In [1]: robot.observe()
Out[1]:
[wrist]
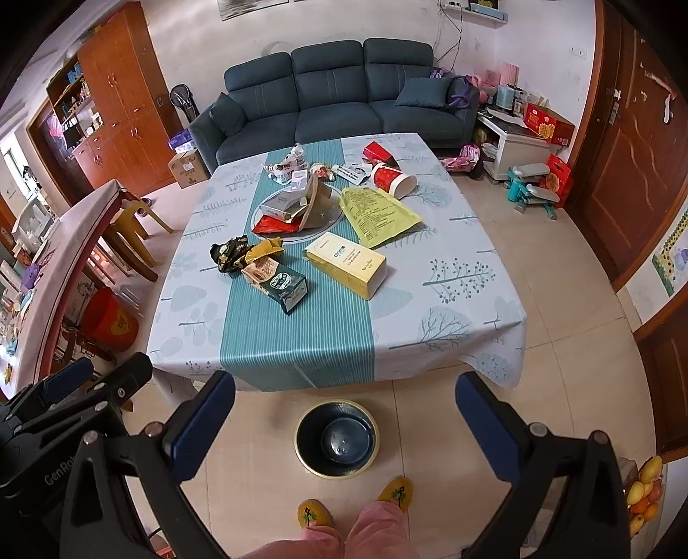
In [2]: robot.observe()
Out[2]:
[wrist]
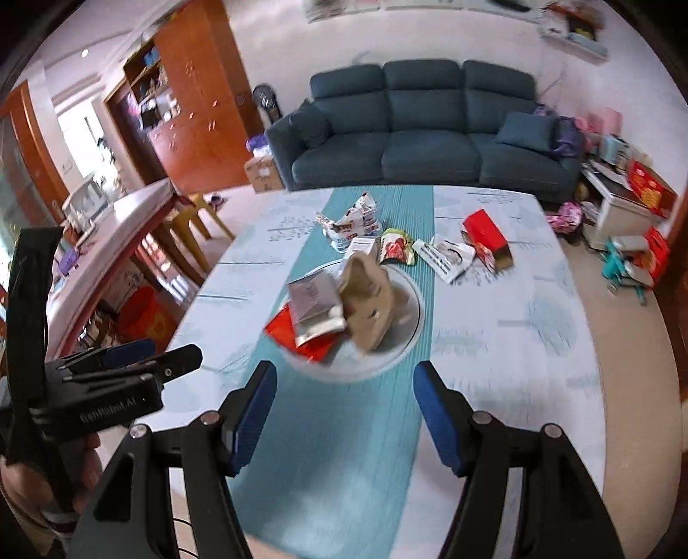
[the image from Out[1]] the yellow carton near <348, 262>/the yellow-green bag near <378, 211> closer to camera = The yellow carton.
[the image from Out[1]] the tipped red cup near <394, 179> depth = 18.5 in.
